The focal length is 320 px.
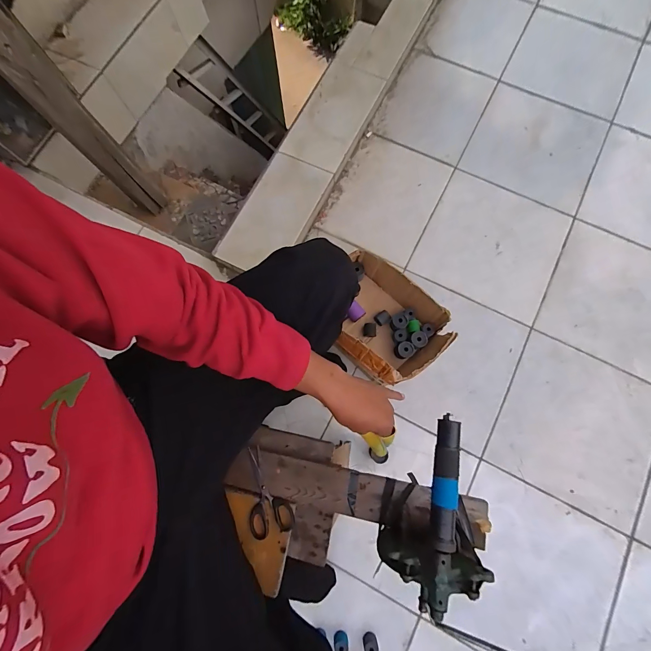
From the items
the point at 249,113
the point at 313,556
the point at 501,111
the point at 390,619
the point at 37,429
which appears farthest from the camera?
the point at 249,113

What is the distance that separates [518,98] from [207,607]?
1.649 m

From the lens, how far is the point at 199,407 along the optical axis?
1.655 feet

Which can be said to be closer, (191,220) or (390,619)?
(390,619)

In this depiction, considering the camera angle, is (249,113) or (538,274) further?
(249,113)

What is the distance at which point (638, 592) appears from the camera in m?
0.793

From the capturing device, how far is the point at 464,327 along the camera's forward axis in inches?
37.49

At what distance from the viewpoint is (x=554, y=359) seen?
0.919m

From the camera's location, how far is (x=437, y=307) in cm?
86.5

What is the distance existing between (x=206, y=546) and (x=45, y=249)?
0.565 m

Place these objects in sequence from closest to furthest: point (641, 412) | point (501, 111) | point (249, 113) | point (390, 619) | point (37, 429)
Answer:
point (37, 429) < point (390, 619) < point (641, 412) < point (501, 111) < point (249, 113)

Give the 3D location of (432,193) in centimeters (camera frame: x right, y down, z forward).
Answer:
(34.7, -42.8, 105.3)

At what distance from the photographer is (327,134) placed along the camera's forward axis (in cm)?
105.2

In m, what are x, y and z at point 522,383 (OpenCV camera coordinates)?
(0.551, 0.163, 0.907)

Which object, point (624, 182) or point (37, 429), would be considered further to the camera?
point (624, 182)

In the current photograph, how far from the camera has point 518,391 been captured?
0.903 m

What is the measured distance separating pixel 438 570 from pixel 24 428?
1.455 feet

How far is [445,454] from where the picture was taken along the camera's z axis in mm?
430

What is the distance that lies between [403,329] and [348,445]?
1.129 ft

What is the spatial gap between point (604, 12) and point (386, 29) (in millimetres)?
845

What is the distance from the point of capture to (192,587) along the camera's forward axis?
20.66 inches

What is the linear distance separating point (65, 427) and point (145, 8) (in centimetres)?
168.3

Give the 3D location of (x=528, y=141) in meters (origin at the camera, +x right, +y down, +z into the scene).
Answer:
(0.686, -0.622, 1.095)
